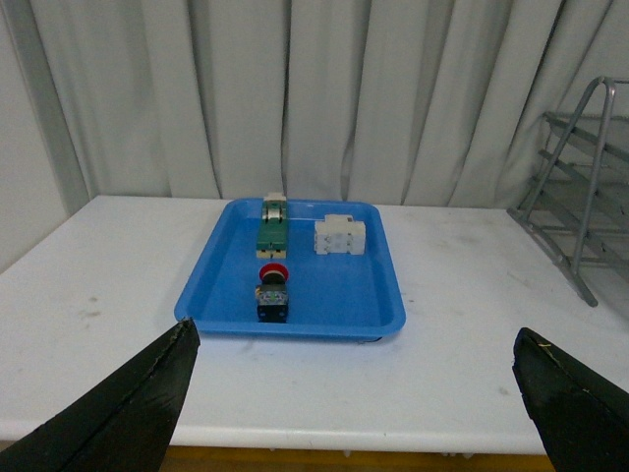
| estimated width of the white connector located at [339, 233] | 3 inches |
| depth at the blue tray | 21 inches |
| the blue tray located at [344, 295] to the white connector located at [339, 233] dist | 4 inches |
